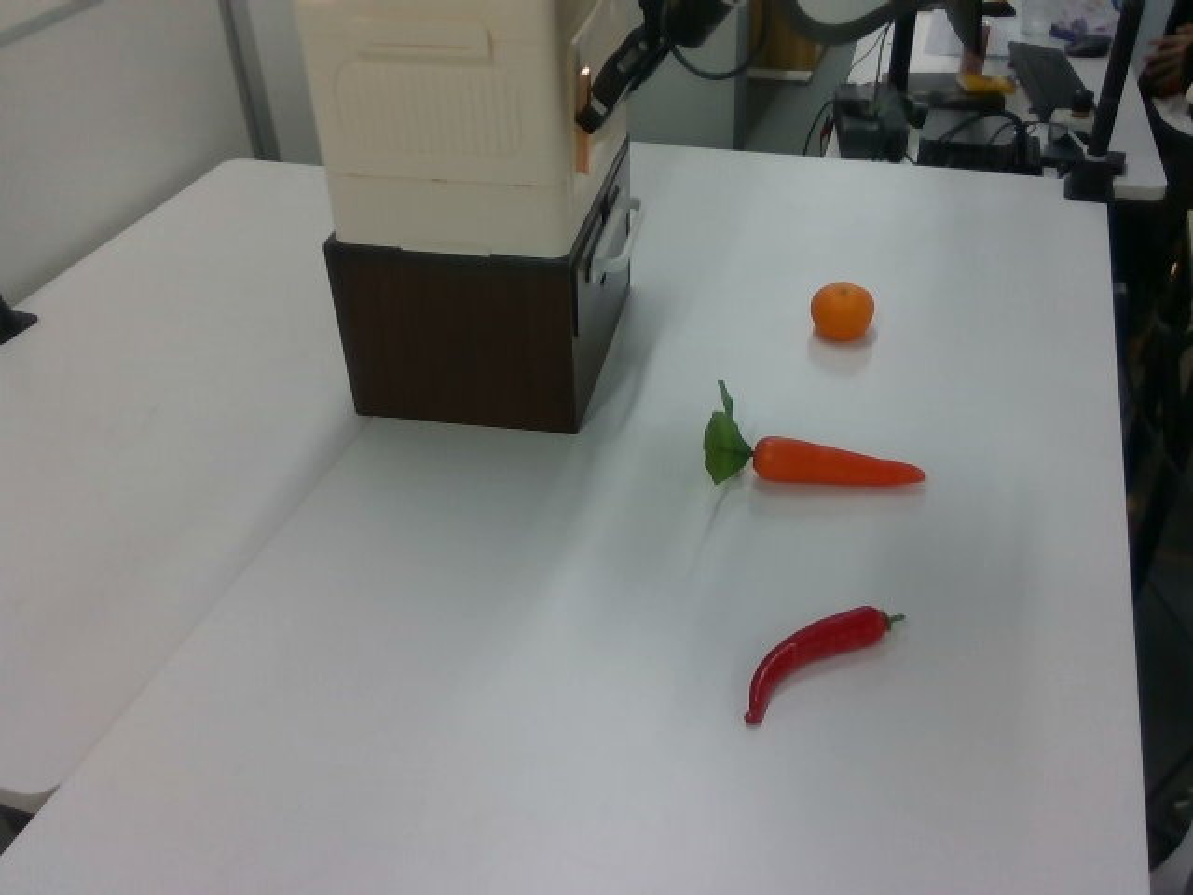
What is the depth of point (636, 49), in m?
1.00
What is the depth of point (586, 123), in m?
1.08
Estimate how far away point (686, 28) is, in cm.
98.2
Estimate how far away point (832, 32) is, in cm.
85.5
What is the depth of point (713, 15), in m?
0.98
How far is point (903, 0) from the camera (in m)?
0.83
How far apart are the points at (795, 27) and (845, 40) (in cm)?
4.1
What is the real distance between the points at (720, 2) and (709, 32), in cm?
2.6
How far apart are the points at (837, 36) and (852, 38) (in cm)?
1.2
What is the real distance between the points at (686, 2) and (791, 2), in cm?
13.9
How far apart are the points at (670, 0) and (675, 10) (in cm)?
0.9
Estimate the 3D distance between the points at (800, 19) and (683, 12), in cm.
14.6
